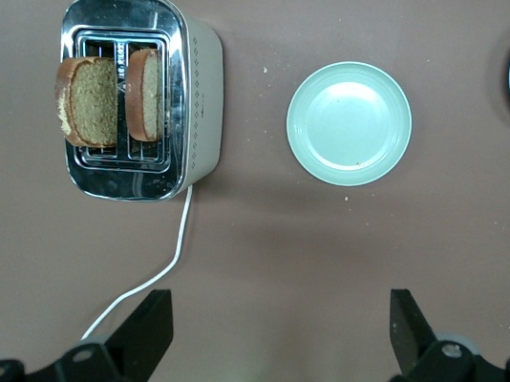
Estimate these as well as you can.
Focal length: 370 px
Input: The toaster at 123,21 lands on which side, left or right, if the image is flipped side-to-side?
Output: Right
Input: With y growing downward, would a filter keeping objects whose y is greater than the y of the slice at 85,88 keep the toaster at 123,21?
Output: No
